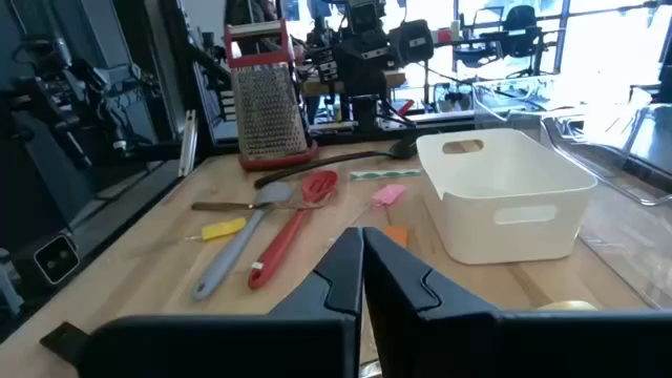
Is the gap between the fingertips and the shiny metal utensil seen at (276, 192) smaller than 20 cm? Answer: No
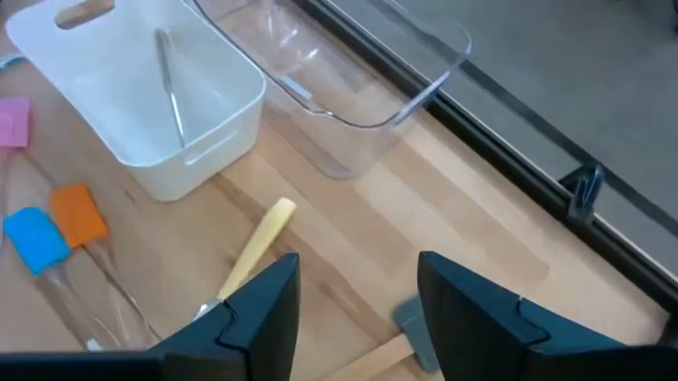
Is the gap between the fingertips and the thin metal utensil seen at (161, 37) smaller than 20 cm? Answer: No
